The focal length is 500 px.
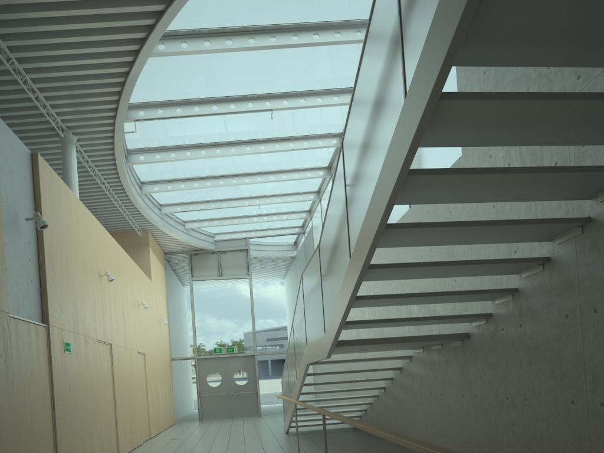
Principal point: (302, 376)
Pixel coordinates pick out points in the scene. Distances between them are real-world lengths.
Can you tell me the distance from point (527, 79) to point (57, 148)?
24.4 ft

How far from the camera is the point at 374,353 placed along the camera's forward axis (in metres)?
9.29

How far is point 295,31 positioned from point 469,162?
3.54 m

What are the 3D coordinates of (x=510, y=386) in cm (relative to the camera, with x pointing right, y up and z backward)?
(195, -9, -468)

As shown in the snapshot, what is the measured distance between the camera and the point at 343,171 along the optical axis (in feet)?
13.3

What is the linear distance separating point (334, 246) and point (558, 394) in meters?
2.30

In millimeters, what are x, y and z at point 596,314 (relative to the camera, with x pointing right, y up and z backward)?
(2055, 431, -3496)

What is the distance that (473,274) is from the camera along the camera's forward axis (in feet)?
14.1

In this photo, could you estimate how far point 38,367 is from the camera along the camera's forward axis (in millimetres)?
5616

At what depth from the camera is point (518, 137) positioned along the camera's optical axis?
9.19ft

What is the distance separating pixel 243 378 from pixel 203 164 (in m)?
7.60

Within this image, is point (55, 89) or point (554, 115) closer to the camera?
point (554, 115)

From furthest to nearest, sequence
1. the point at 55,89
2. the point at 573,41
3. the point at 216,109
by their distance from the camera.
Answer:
the point at 216,109 > the point at 55,89 > the point at 573,41

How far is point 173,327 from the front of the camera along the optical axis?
16.6 meters

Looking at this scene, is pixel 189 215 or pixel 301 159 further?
pixel 189 215

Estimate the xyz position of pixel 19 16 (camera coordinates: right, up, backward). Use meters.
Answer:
(-2.97, 3.79, -5.27)

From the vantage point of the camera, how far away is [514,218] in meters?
4.42

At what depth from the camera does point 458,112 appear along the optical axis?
2484 mm

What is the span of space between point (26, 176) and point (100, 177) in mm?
4203

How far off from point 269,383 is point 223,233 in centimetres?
529

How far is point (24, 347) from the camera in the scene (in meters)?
5.30

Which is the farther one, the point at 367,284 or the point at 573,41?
the point at 367,284

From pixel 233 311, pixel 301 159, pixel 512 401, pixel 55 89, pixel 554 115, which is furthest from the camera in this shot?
pixel 233 311
